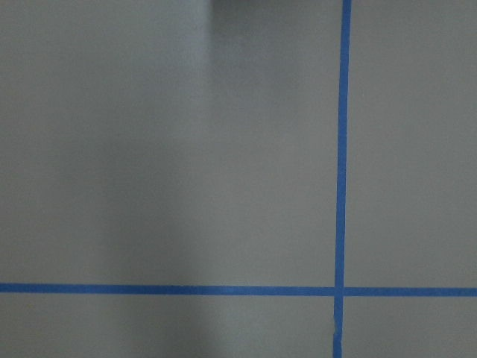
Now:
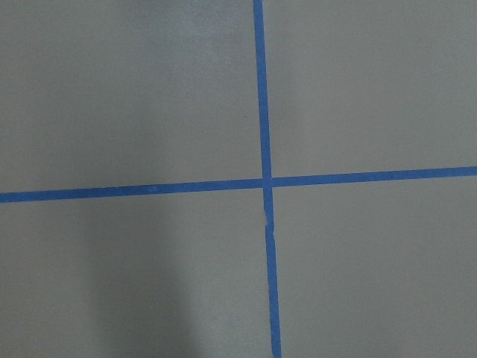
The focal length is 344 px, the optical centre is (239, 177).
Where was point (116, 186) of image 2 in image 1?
[194, 285]
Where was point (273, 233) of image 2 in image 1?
[339, 340]
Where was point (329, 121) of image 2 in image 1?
[401, 235]
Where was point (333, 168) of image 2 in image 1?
[402, 281]
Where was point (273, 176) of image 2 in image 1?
[344, 286]
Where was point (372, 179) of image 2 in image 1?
[439, 294]
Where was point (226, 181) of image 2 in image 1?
[298, 287]
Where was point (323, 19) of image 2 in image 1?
[403, 135]
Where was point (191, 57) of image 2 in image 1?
[274, 164]
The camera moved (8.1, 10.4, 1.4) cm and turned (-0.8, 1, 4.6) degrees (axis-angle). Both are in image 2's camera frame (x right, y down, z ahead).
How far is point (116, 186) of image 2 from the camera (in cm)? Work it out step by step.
Match in image 1: (194, 285)
Lens distortion: small
With the camera's turn undone = (194, 285) rotated by (0.8, -1, -4.6) degrees = (197, 283)
Disparity in y = 283 - 186 = 97 px
Pixels from centre = 283 - 177 = 106 px
Depth = (focal length * move down - pixels from centre * move ahead) / disparity = (344 * 10.4 - 106 * 1.4) / 97 = (3577.6 - 148.4) / 97 = 3429.2 / 97 = 35.4 cm
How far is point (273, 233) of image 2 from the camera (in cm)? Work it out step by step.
Match in image 1: (339, 340)
Lens distortion: small
With the camera's turn undone = (339, 340) rotated by (0.8, -1, -4.6) degrees = (344, 325)
Disparity in y = 325 - 233 = 92 px
Pixels from centre = 325 - 177 = 148 px
Depth = (focal length * move down - pixels from centre * move ahead) / disparity = (344 * 10.4 - 148 * 1.4) / 92 = (3577.6 - 207.2) / 92 = 3370.4 / 92 = 36.6 cm
